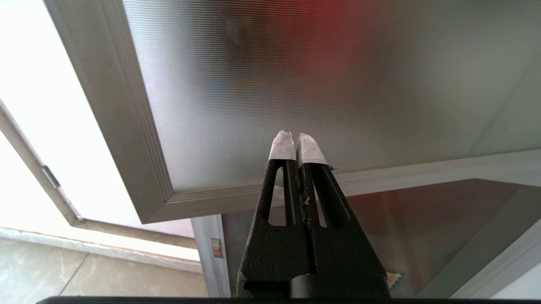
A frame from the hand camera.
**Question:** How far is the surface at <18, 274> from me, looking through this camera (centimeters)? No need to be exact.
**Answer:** 115 cm

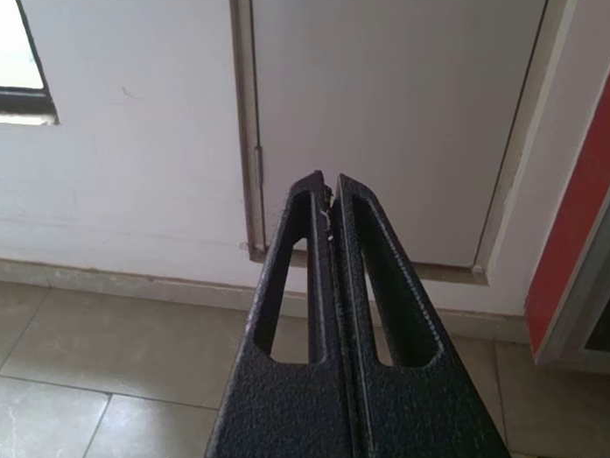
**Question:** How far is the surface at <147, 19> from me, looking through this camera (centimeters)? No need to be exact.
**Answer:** 104 cm

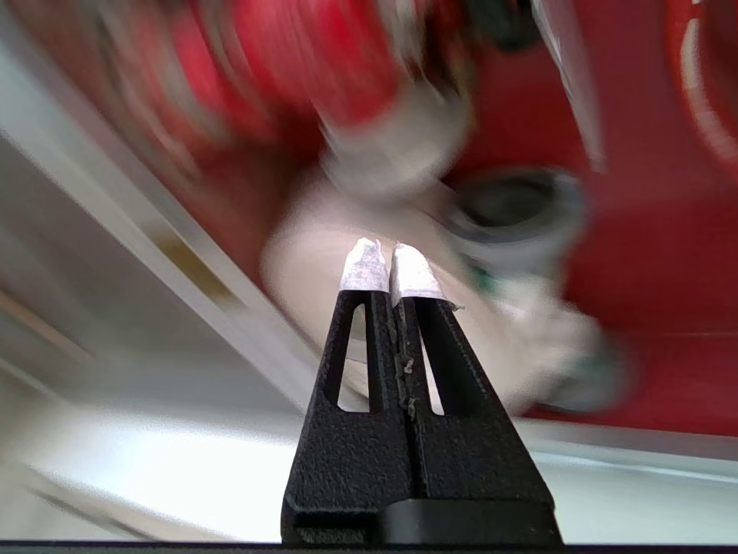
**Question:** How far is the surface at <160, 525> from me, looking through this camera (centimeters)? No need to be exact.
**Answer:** 71 cm

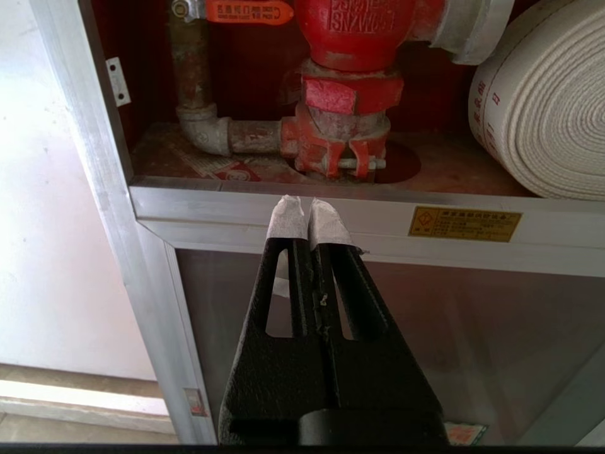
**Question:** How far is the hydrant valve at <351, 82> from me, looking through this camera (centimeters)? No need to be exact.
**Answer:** 35 cm

